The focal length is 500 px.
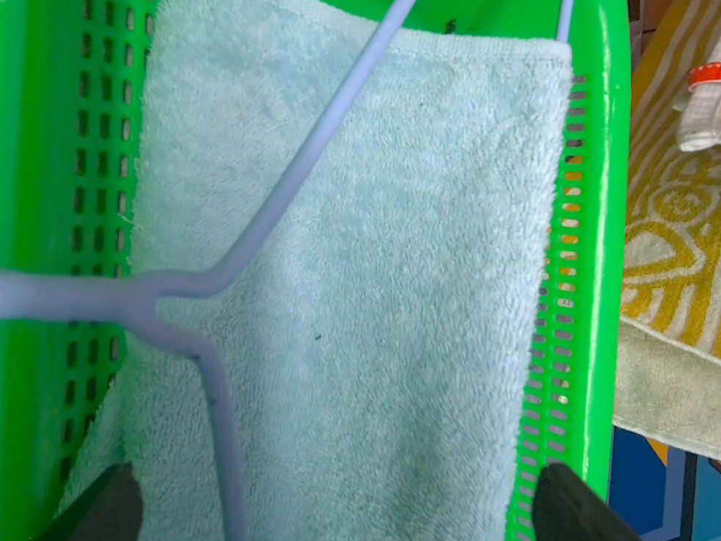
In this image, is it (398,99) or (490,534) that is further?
(398,99)

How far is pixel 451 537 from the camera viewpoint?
15.8cm

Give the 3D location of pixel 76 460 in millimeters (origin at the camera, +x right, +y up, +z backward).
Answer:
(-94, -58, -167)

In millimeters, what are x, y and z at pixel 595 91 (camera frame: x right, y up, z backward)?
(112, 80, -234)

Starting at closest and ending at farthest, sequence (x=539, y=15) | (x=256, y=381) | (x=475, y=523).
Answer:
(x=475, y=523) < (x=256, y=381) < (x=539, y=15)

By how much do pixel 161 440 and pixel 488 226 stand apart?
0.123 m

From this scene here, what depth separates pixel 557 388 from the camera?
0.256 meters

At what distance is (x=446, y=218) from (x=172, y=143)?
9.4cm

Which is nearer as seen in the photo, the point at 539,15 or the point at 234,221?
the point at 234,221

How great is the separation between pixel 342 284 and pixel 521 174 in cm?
7.2

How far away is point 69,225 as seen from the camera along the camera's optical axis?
0.507ft

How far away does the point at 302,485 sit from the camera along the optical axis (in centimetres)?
18.3

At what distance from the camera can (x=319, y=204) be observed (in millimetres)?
181

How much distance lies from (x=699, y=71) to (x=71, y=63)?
0.311m

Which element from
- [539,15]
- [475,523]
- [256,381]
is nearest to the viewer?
[475,523]

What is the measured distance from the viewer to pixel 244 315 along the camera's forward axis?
172mm

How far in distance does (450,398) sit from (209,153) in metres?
0.106

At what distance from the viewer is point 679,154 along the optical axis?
36.0cm

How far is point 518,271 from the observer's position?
6.32 inches

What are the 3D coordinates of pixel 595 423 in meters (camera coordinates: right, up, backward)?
(0.111, -0.066, -0.252)

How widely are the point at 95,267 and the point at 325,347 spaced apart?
3.28 inches

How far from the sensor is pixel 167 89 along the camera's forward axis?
0.150m
